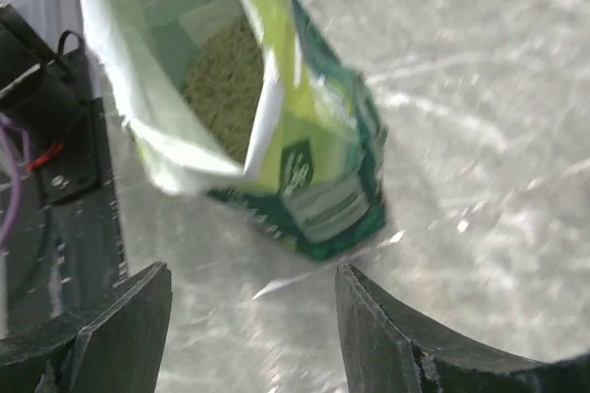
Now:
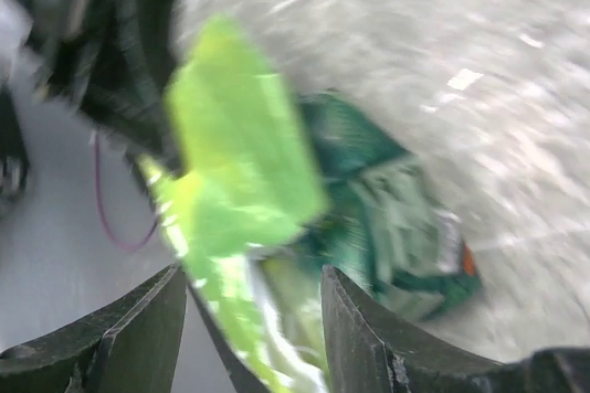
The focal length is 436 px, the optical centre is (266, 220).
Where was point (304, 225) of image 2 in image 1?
moved
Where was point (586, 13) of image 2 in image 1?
[515, 214]
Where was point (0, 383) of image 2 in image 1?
on the gripper
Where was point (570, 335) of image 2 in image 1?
out of view
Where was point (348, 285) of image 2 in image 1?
on the gripper
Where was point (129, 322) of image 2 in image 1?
on the gripper
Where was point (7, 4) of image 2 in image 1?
out of view
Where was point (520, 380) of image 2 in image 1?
on the gripper
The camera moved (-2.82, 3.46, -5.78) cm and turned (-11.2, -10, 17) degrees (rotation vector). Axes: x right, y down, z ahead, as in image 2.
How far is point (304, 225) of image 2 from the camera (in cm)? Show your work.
Same point in image 1: it moved, so can't triangulate
Depth ≈ 22.9 cm
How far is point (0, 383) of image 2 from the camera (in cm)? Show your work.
Same point in image 1: it moves with the camera, so can't triangulate
Depth ≈ 4.8 cm
